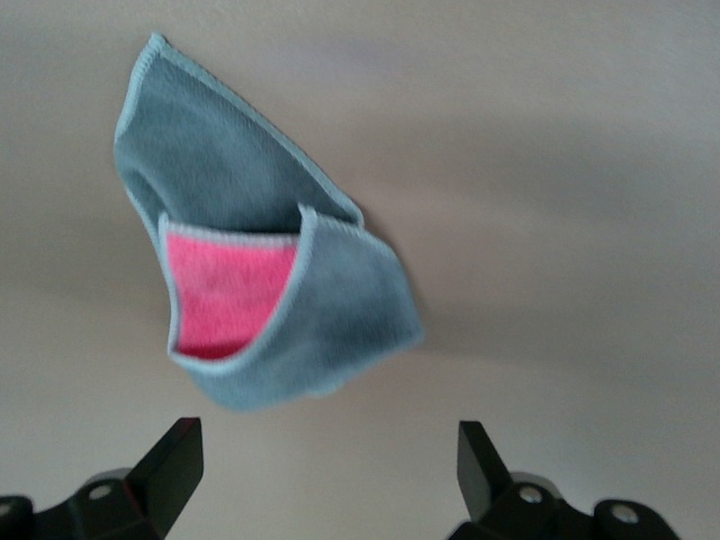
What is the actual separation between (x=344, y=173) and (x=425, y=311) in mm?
93

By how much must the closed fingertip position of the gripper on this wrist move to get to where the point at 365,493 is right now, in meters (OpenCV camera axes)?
(0.012, 0.110, 0.167)

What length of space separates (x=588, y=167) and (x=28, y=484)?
459 millimetres

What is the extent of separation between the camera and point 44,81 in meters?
0.212

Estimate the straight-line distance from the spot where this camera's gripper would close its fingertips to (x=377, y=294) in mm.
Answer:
84

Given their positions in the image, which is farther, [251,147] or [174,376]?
[174,376]

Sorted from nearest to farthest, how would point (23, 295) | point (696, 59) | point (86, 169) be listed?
point (696, 59) < point (86, 169) < point (23, 295)

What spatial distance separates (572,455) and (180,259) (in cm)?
28.7

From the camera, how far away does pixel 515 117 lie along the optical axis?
21.0 cm

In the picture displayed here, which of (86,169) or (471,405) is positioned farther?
(471,405)

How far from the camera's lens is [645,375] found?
271 millimetres

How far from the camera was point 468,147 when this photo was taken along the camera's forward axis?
8.54 inches

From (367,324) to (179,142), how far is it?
13.2 cm

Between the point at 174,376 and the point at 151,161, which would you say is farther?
the point at 174,376

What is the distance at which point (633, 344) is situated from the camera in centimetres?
26.2

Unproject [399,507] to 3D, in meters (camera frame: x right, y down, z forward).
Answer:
(0.029, 0.184, 0.337)

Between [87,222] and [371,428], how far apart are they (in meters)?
0.219

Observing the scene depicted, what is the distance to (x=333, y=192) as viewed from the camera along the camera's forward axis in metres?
0.222

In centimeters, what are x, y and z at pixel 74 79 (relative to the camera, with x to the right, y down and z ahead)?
(-14.1, -9.4, 21.1)

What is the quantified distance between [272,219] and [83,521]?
0.464 feet

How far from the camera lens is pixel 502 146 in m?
0.216

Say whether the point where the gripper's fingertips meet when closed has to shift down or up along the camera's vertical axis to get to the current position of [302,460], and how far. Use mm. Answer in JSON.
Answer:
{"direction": "down", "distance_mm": 79}

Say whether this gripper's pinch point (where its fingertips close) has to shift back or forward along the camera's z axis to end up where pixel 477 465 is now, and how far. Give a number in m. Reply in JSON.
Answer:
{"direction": "back", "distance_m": 0.043}

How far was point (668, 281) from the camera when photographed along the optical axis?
243 millimetres

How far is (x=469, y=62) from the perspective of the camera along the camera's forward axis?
0.656 feet

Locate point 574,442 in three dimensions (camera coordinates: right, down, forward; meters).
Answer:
(0.146, 0.118, 0.299)

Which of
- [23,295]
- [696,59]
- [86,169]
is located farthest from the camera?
[23,295]
